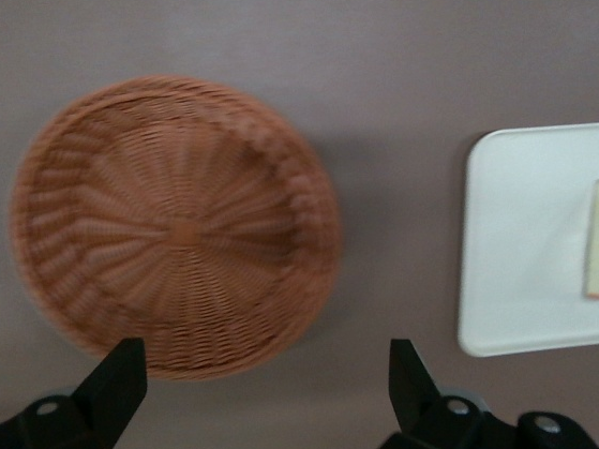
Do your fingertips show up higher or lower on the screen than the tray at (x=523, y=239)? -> Lower
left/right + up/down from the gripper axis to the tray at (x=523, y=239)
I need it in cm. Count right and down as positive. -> 26.1, 2.7
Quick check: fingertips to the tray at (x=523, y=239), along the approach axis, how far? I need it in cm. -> 29.5
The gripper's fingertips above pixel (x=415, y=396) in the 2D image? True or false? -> True
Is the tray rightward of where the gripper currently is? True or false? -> True
